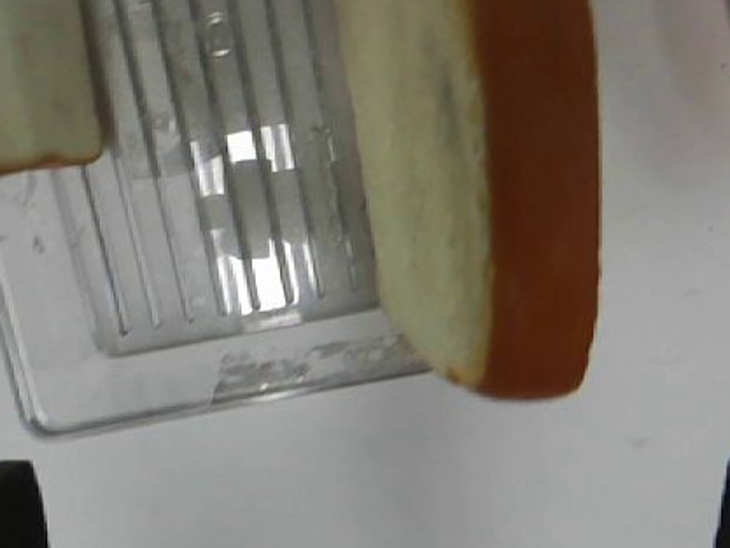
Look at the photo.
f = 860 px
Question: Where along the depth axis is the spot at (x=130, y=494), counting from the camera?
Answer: Measured from the camera, the spot at (x=130, y=494) is 296 millimetres away.

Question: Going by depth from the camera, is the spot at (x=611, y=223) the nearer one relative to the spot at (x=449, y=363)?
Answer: nope

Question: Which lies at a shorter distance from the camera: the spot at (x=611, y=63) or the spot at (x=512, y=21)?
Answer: Weighing the spot at (x=611, y=63) against the spot at (x=512, y=21) for camera distance, the nearer is the spot at (x=512, y=21).

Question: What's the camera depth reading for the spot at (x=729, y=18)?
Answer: Measured from the camera, the spot at (x=729, y=18) is 272 millimetres away.

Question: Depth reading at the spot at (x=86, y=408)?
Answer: From where the picture was taken, the spot at (x=86, y=408) is about 290 millimetres away.

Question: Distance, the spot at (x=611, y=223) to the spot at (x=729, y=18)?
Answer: The spot at (x=611, y=223) and the spot at (x=729, y=18) sit about 72 millimetres from each other.

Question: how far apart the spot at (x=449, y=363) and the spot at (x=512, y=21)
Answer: The distance of the spot at (x=449, y=363) from the spot at (x=512, y=21) is about 72 millimetres.

